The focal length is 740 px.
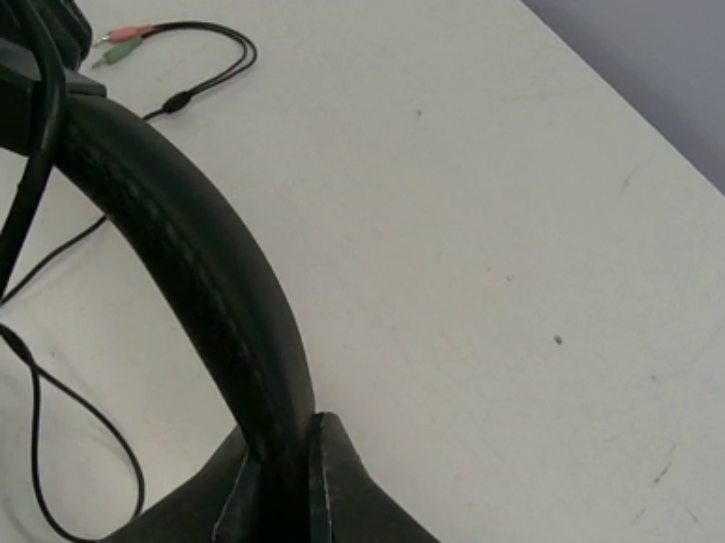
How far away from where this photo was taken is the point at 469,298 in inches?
20.49

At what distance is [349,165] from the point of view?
21.81 inches

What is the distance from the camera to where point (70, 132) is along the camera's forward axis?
0.102m

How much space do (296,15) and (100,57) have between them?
0.162 meters

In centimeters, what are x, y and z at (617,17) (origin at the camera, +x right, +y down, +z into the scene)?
(20.8, -20.7, 63.4)

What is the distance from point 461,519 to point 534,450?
0.232ft

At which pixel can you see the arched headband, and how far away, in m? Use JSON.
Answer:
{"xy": [203, 263], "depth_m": 0.105}

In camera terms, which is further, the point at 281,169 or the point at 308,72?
the point at 308,72

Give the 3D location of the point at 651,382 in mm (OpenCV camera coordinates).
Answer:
(203, 79, 520)

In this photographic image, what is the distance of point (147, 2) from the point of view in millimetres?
587

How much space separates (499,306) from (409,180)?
11.6cm

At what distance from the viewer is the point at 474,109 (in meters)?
0.607

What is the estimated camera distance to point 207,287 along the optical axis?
10.5cm

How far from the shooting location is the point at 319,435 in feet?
0.415

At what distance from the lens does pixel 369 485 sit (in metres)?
0.109

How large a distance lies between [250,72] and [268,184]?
0.103m
